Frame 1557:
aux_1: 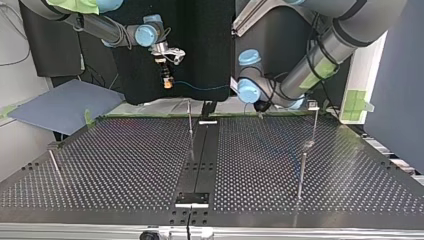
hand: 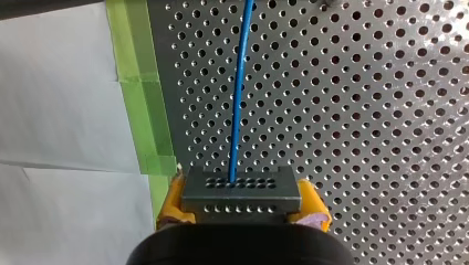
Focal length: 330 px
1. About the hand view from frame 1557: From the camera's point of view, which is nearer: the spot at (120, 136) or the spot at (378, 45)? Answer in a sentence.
Between the spot at (378, 45) and the spot at (120, 136), the nearer to the camera turns out to be the spot at (378, 45).
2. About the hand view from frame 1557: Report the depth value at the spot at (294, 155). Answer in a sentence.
The range from the camera to the spot at (294, 155) is 0.38 m.
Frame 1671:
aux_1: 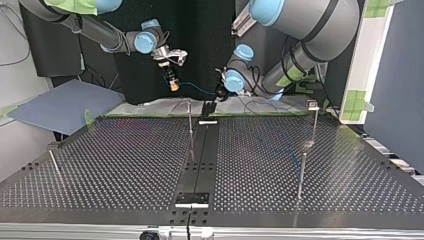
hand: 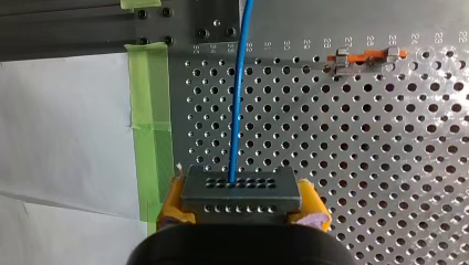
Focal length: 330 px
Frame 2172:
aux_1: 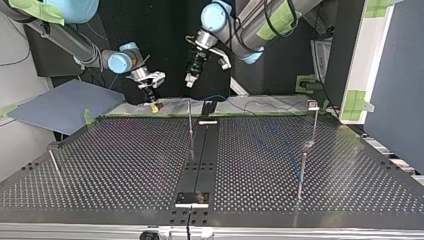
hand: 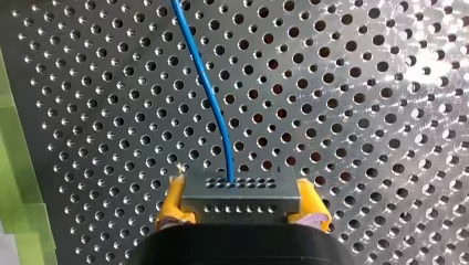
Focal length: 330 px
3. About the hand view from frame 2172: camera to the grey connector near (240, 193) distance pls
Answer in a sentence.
Looking through the camera, the grey connector near (240, 193) is about 0.11 m away.
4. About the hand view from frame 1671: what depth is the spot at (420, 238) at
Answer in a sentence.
The distance from the camera to the spot at (420, 238) comes out to 0.35 m.
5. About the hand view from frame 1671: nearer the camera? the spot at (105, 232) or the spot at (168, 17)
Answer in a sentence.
Of the spot at (105, 232) and the spot at (168, 17), nearest the camera position is the spot at (168, 17).
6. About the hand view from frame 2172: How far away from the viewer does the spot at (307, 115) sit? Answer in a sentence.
The spot at (307, 115) appears at a camera distance of 0.27 m.
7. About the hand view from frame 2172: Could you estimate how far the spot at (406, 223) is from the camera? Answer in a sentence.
Judging by eye, the spot at (406, 223) is 0.27 m from the camera.
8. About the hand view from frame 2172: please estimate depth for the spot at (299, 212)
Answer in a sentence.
The distance from the camera to the spot at (299, 212) comes out to 0.11 m.
